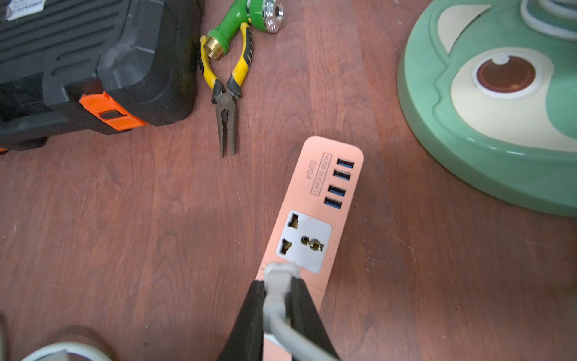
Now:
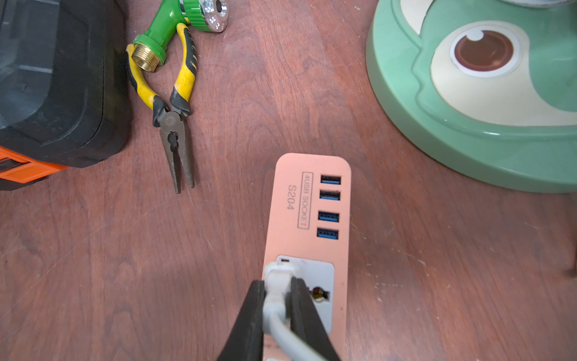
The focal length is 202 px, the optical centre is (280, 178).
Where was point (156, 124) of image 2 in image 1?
[213, 102]
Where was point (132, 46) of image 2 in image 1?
[205, 38]
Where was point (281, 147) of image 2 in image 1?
[308, 134]
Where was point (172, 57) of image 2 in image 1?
[233, 50]
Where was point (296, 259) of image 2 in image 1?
[303, 216]
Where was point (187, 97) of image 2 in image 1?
[240, 83]
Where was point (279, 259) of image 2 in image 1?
[291, 214]
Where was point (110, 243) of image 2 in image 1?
[168, 186]
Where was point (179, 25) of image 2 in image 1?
[243, 24]
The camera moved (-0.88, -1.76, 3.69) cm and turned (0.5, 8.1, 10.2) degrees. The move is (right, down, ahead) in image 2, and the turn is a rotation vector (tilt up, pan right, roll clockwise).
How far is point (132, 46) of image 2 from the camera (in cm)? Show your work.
In image 1: (205, 38)
Lens distortion: small, but non-square pixels can throw off triangulation
Depth ≈ 21.5 cm
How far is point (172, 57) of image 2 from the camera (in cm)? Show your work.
In image 1: (233, 50)
Lens distortion: small, but non-square pixels can throw off triangulation
Depth ≈ 22.6 cm
